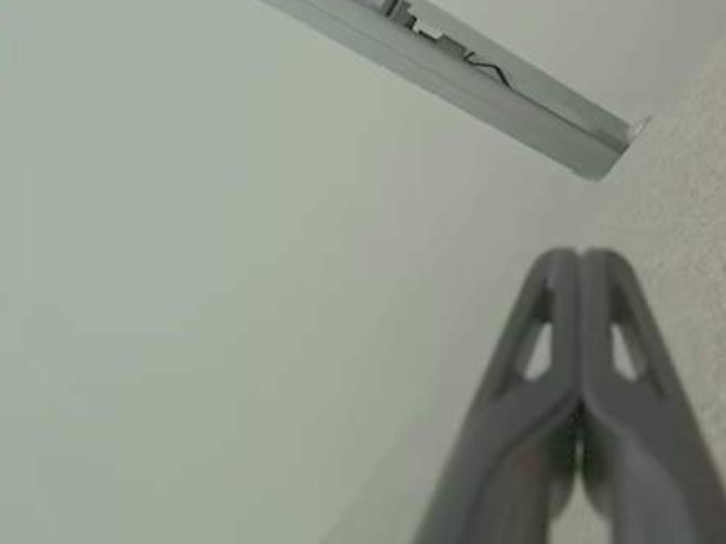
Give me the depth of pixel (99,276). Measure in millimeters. The distance between the lens and pixel (99,276) is 912 millimeters.
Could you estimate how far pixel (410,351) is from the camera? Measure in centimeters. Looking through the camera, pixel (410,351) is about 91.0 centimeters away.
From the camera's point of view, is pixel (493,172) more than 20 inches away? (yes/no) yes
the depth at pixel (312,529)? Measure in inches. From the viewpoint of this photo, pixel (312,529) is 43.6 inches away.
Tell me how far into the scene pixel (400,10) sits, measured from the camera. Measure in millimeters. The depth of pixel (400,10) is 702 millimeters.
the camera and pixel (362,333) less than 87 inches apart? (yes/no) yes
